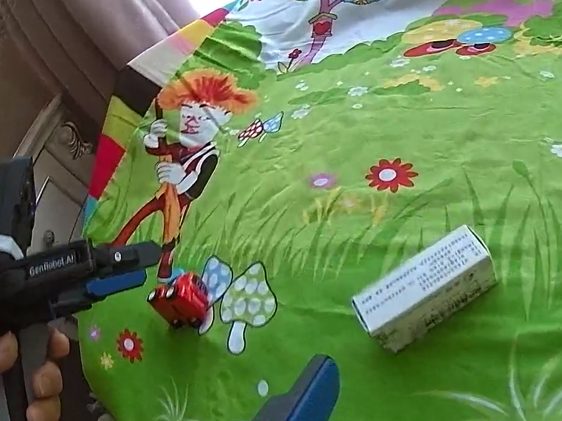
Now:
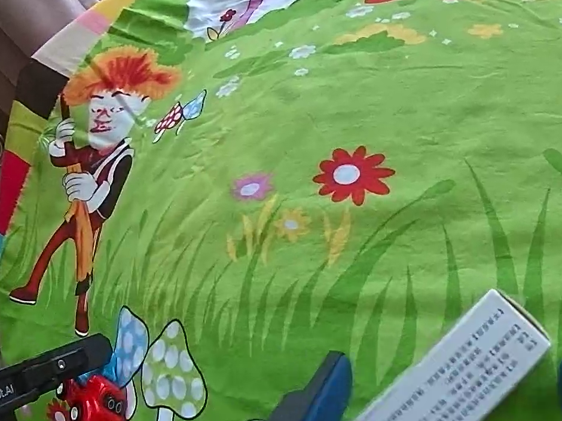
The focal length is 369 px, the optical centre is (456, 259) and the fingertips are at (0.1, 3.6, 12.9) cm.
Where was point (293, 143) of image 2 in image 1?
[351, 154]
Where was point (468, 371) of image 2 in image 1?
[441, 261]
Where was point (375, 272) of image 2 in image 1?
[401, 231]
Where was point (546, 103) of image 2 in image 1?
[519, 132]
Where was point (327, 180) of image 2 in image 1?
[375, 177]
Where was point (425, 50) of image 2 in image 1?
[443, 95]
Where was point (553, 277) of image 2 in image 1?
[508, 235]
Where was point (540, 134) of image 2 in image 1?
[512, 152]
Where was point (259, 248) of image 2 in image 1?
[326, 217]
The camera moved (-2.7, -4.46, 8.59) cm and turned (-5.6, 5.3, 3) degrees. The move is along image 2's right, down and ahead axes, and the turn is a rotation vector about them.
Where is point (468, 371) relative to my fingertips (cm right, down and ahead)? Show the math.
Match in image 1: (441, 261)
Lens distortion: small
Without the rotation = (441, 261) rotated by (5.6, -5.3, -3) degrees = (406, 226)
Parallax in y = 226 - 371 = -145 px
Pixels from centre = 226 - 259 = -33 px
Depth = (focal length · move down - pixels from centre · move ahead) / parallax = (369 · (-4.46) - (-33) · 8.59) / (-145) = (-1645.74 - (-283.47)) / (-145) = -1362.27 / (-145) = 9.4 cm
Right of the camera = (x - centre x) · depth / focal length = (468 - 456) · 9.4 / 369 = 0.3 cm
Down from the camera = (y - centre y) · depth / focal length = (371 - 259) · 9.4 / 369 = 2.9 cm
From the fingertips = (right, down, depth) - fingertips = (0.3, 2.9, 9.4) - (0.1, 3.6, 12.9) = (0.2, -0.7, -3.5) cm
Between the fingers? maybe
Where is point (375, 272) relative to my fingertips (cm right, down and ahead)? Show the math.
Match in image 1: (401, 231)
Lens distortion: small
Without the rotation = (401, 231) rotated by (5.6, -5.3, -3) degrees = (362, 197)
Parallax in y = 197 - 272 = -75 px
Pixels from centre = 197 - 259 = -62 px
Depth = (focal length · move down - pixels from centre · move ahead) / parallax = (369 · (-4.46) - (-62) · 8.59) / (-75) = (-1645.74 - (-532.58)) / (-75) = -1113.16 / (-75) = 14.8 cm
Right of the camera = (x - centre x) · depth / focal length = (375 - 456) · 14.8 / 369 = -3.2 cm
Down from the camera = (y - centre y) · depth / focal length = (272 - 259) · 14.8 / 369 = 0.5 cm
From the fingertips = (right, down, depth) - fingertips = (-3.2, 0.5, 14.8) - (0.1, 3.6, 12.9) = (-3.3, -3.1, 1.9) cm
Between the fingers? no
